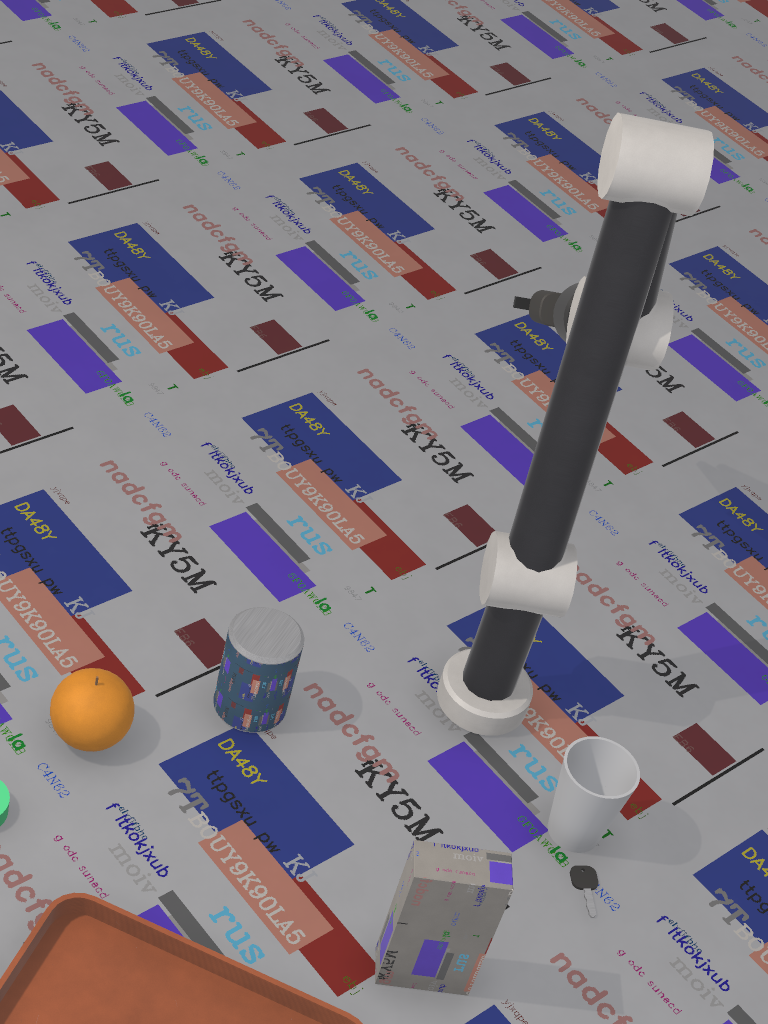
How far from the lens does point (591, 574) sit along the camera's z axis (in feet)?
6.878

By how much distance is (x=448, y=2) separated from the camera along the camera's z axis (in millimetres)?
3040

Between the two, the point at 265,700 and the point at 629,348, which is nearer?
the point at 629,348

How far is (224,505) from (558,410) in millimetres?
517

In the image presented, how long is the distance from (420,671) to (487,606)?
0.482 ft

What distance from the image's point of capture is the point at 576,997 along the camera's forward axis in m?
1.678

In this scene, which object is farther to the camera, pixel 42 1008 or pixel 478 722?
pixel 478 722

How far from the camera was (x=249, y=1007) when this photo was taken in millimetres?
1597

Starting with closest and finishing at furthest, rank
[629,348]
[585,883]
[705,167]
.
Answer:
1. [705,167]
2. [629,348]
3. [585,883]

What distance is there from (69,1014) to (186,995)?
102 millimetres

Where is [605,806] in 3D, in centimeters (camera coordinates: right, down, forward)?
(20.8, 27.7, 173.6)

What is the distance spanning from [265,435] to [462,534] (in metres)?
0.261

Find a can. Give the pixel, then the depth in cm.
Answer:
(258, 669), 175.8 cm

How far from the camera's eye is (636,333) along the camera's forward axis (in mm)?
1636

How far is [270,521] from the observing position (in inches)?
80.74

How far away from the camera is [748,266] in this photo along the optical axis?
2640mm

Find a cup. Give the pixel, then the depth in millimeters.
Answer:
(582,807), 1744 millimeters

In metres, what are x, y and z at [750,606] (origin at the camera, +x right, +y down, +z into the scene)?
(0.419, 0.108, 2.113)

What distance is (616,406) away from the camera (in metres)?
2.335
